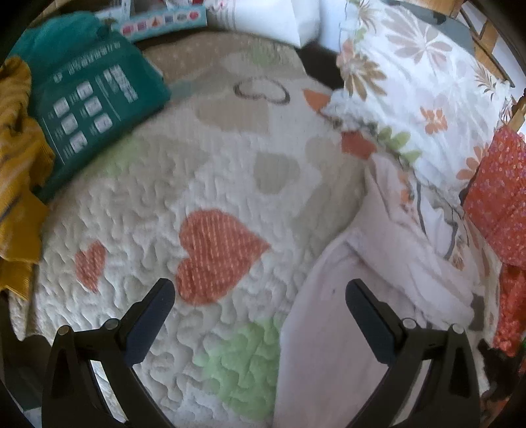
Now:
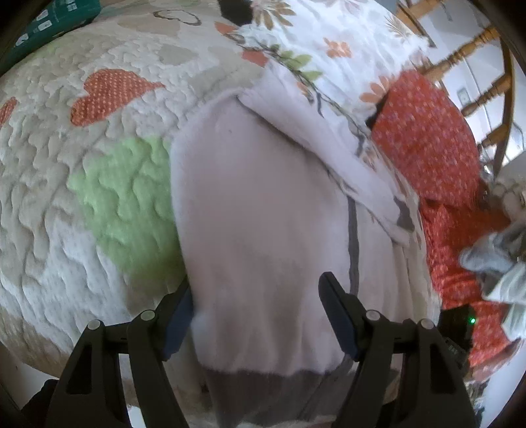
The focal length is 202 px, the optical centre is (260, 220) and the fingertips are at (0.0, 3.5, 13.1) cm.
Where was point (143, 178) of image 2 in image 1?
[257, 359]
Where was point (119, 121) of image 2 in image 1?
[231, 306]
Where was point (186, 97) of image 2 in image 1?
[293, 254]
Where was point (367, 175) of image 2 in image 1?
[449, 295]
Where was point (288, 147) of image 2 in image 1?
[384, 288]
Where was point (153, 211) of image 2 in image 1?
[264, 383]
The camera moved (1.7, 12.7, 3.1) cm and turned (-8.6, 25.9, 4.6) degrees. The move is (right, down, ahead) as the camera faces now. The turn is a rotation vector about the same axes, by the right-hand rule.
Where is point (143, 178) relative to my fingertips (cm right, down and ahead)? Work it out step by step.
Same point in image 1: (257, 359)
Lens distortion: too large to triangulate
Depth by eye ≈ 11.4 cm
Right of the camera ≈ -7.7 cm
Down from the camera ≈ -2.8 cm
From the fingertips = (right, down, depth) − fingertips = (-7.7, -2.8, 11.4) − (0.0, 3.5, 13.1) = (-7.7, -6.3, -1.7) cm
Between the fingers? no
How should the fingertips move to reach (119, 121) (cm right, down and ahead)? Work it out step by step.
Same point in image 1: (231, 306)
Lens distortion: too large to triangulate
Depth by eye ≈ 11.2 cm
Right of the camera ≈ -10.7 cm
Down from the camera ≈ -7.5 cm
From the fingertips = (right, down, depth) − fingertips = (-10.7, -7.5, 11.2) − (0.0, 3.5, 13.1) = (-10.7, -11.0, -1.9) cm
Between the fingers? no
